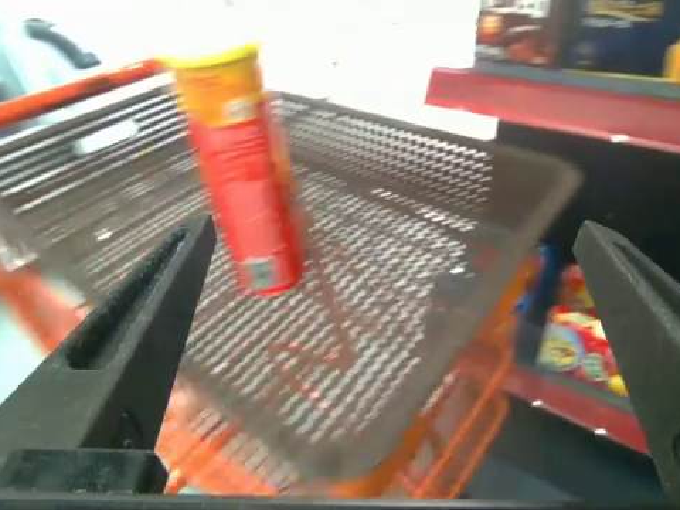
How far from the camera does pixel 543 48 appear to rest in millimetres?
476

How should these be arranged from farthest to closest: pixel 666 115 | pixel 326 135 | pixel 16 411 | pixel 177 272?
pixel 326 135
pixel 666 115
pixel 177 272
pixel 16 411

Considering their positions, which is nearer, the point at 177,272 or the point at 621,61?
the point at 177,272

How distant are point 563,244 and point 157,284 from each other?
752mm

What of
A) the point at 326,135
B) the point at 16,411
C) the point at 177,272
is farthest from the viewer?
the point at 326,135

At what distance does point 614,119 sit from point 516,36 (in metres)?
0.14

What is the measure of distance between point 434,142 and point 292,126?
0.21 meters

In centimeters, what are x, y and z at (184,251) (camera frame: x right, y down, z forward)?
(-3.7, -0.1, 11.2)

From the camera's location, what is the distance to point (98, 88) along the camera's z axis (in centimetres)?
55.5

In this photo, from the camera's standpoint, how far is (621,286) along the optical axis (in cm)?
10.1

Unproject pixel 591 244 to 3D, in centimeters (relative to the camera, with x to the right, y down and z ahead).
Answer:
(6.4, -0.3, 11.6)

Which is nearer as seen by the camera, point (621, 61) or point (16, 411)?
point (16, 411)

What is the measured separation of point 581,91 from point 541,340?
39.5 cm

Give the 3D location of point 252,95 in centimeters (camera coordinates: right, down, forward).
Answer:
(-5.6, -10.4, 30.7)

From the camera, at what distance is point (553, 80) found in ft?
1.55

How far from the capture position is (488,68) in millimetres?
506

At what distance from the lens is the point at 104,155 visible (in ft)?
1.91

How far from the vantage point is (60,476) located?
6.4 cm

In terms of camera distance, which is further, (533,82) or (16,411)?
(533,82)

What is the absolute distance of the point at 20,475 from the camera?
0.06m

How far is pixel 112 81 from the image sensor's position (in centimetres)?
55.6
